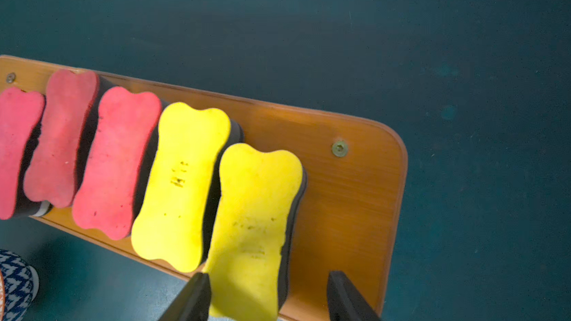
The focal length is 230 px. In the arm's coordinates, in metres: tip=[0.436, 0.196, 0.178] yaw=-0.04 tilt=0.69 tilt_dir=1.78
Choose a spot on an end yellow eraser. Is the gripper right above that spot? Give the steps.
End yellow eraser: pixel (255, 228)
Where the gripper would land: (272, 291)
Gap right in the image ≈ -0.007 m
Gap up in the image ≈ 0.024 m
Image right, in the arm's axes = (cos(yaw), sin(yaw)) = (cos(-0.04), sin(-0.04)) = (0.999, -0.040)
Image up, in the arm's axes = (-sin(yaw), cos(yaw)) = (0.040, 0.999)
Move = gap right * image right + gap up * image up = -0.007 * (0.999, -0.040) + 0.024 * (0.040, 0.999) = (-0.006, 0.024) m
Goal = tip + move = (0.436, 0.196) + (-0.006, 0.024) = (0.430, 0.220) m
Distance to move = sqrt((-0.006)^2 + 0.024^2) = 0.025 m
Lined up (within 0.02 m)? 0.025 >= 0.02, so no
